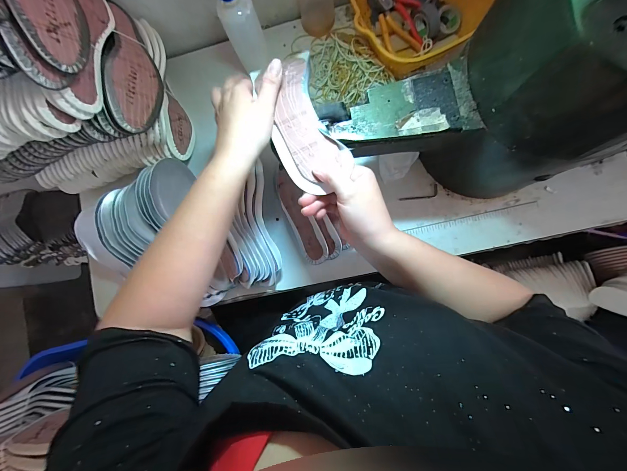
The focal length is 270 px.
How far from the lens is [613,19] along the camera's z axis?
7.19 inches

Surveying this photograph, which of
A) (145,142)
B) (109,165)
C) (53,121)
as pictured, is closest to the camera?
(53,121)

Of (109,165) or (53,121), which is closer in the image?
(53,121)

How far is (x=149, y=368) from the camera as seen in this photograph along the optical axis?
0.241 metres

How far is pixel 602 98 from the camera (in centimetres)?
21.4

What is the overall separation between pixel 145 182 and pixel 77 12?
21.6 centimetres

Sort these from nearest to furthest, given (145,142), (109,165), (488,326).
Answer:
1. (488,326)
2. (145,142)
3. (109,165)

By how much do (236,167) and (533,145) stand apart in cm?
32.5

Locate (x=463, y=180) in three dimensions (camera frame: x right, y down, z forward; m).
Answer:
(0.266, -0.098, 0.476)

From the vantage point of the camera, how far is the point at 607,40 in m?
0.184

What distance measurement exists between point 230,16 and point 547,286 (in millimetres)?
952

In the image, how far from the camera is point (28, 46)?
0.263 m

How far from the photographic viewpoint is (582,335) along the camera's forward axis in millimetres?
246

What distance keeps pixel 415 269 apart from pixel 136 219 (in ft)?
1.473

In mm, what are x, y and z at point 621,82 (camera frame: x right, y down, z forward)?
(223, -111, 195)

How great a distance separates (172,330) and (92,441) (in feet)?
0.375

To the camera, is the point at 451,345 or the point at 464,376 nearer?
the point at 464,376

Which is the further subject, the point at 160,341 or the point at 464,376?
the point at 160,341

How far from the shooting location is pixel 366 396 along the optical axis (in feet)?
0.652

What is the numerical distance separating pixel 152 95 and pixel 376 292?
426 mm

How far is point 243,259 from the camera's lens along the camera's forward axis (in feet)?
1.497

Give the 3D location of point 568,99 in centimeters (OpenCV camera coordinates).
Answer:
(21.4, -11.4, 22.6)

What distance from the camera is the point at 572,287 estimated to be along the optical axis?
0.710m
